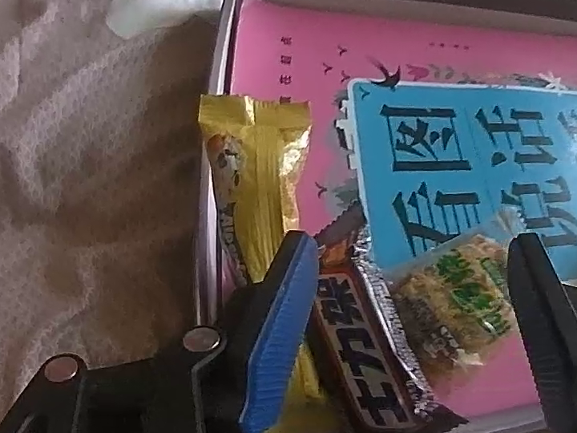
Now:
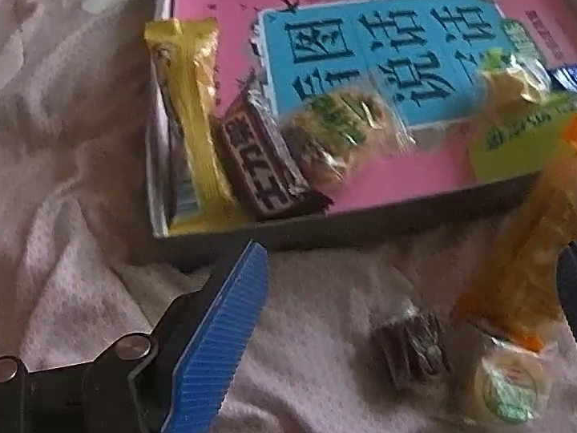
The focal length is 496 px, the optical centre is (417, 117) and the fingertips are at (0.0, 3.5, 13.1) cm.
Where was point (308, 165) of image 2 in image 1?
[432, 360]
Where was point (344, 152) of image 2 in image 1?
[480, 346]
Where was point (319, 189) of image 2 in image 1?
[447, 403]
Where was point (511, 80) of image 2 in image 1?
out of view
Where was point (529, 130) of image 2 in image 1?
out of view
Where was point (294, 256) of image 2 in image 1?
out of view
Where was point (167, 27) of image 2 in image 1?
[234, 109]
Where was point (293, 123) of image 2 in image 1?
[411, 292]
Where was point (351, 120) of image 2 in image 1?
[493, 301]
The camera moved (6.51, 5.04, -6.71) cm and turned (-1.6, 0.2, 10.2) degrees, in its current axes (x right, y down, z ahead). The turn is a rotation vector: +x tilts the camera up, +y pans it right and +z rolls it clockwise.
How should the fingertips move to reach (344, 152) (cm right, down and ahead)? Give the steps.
In image 1: (480, 346)
Lens distortion: noticeable, but triangulation still works here
With the camera's turn undone = (480, 346) rotated by (1.6, -0.2, -10.2) degrees = (515, 315)
Parallax in x = 515 - 344 = 171 px
Pixels from centre = 515 - 417 = 98 px
Depth = (focal length · move right - pixels from centre · move ahead) / parallax = (496 · 6.51 - 98 · (-6.71)) / 171 = (3228.96 - (-657.58)) / 171 = 3886.54 / 171 = 22.7 cm
Right of the camera = (x - centre x) · depth / focal length = (344 - 417) · 22.7 / 496 = -3.3 cm
Down from the camera = (y - centre y) · depth / focal length = (152 - 117) · 22.7 / 496 = 1.6 cm
Offset = (right, down, depth) - fingertips = (-3.3, 1.6, 22.7) - (0.0, 3.5, 13.1) = (-3.3, -1.9, 9.6) cm
Would the fingertips close on that exact spot? no
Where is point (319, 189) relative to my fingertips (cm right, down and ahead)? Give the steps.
In image 1: (447, 403)
Lens distortion: too large to triangulate
Estimated depth ≈ 21.5 cm
Right of the camera = (x - centre x) · depth / focal length = (319 - 417) · 21.5 / 496 = -4.2 cm
Down from the camera = (y - centre y) · depth / focal length = (189 - 117) · 21.5 / 496 = 3.1 cm
Offset = (right, down, depth) - fingertips = (-4.2, 3.1, 21.5) - (0.0, 3.5, 13.1) = (-4.2, -0.4, 8.4) cm
Would the fingertips close on that exact spot? no
